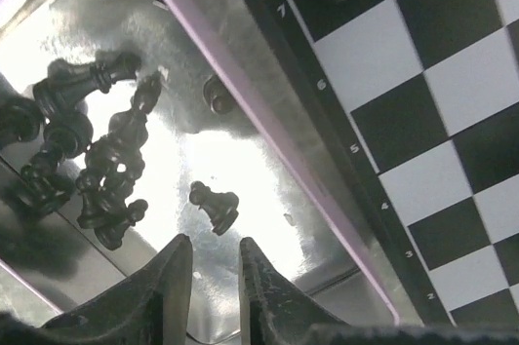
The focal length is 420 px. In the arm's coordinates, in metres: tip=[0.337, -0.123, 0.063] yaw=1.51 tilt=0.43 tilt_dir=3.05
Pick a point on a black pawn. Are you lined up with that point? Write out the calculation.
Black pawn: at (217, 203)
Going straight down, the gripper lands at: (218, 175)
Error right in the image ≈ -0.001 m
Error up in the image ≈ -0.015 m
Image right, in the arm's axes = (cos(yaw), sin(yaw)) = (cos(1.51), sin(1.51)) = (0.061, 0.998)
Image up, in the arm's axes = (-sin(yaw), cos(yaw)) = (-0.998, 0.061)
Move = error right × image right + error up × image up = -0.001 × (0.061, 0.998) + (-0.015) × (-0.998, 0.061) = (0.015, -0.002) m
New position = tip + move = (0.337, -0.123) + (0.015, -0.002) = (0.352, -0.125) m
Distance to move = √(0.015² + (-0.002)²) = 0.015 m
Lined up (within 0.02 m)? 0.015 < 0.02, so yes
